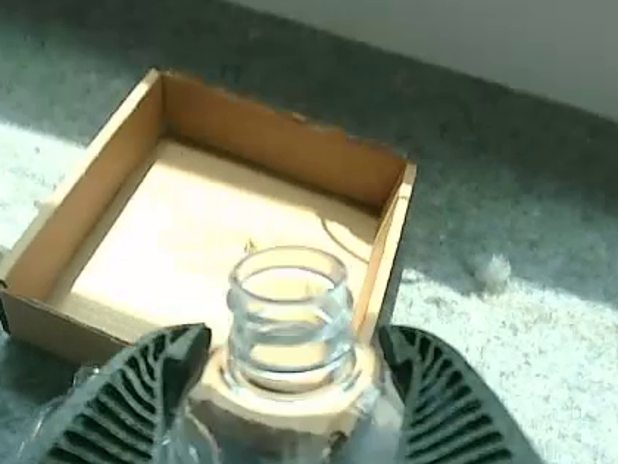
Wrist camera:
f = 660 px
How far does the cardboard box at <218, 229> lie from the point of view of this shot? It's 0.356 m away.
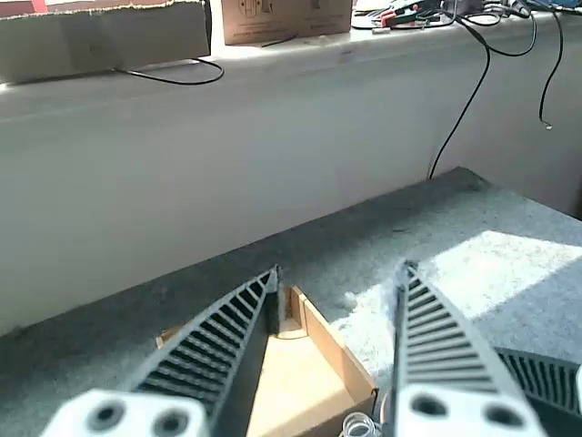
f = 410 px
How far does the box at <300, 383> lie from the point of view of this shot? It's 0.400 m away.
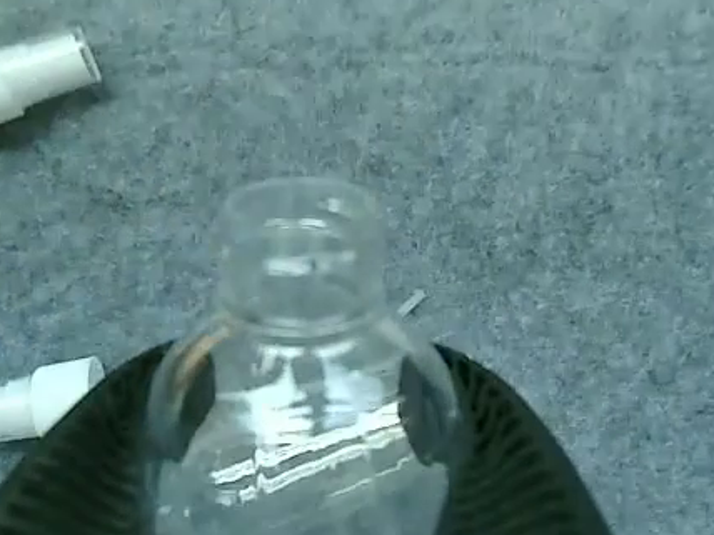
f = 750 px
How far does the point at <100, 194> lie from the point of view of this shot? It's 0.225 m away.
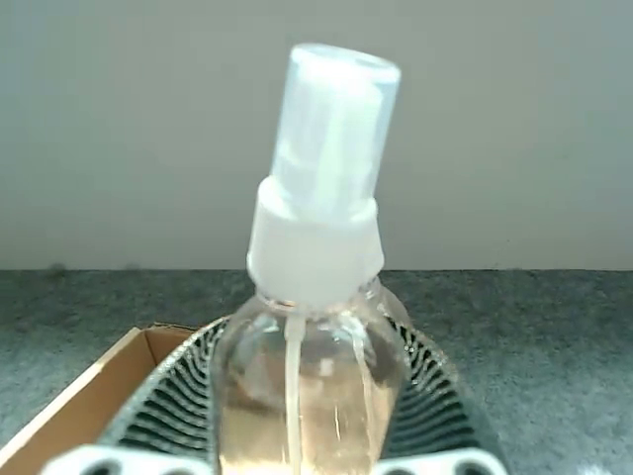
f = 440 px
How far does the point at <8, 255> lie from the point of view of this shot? It's 0.360 m away.
